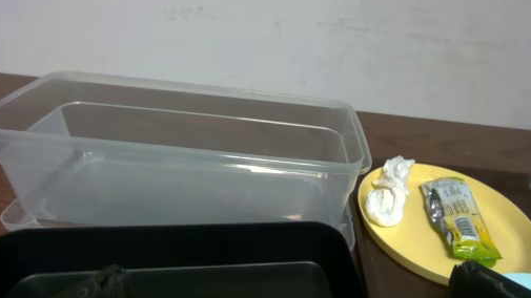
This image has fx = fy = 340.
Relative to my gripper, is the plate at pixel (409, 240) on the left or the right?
Right
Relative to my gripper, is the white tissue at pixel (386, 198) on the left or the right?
Right
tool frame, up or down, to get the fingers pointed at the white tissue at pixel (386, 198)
Down
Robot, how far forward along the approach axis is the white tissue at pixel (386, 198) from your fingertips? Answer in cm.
23.9 centimetres
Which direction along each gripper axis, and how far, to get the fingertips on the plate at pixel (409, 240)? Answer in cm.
Right: 12.2 centimetres; down: 15.2 centimetres; forward: 20.4 centimetres
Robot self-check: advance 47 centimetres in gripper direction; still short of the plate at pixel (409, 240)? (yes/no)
No
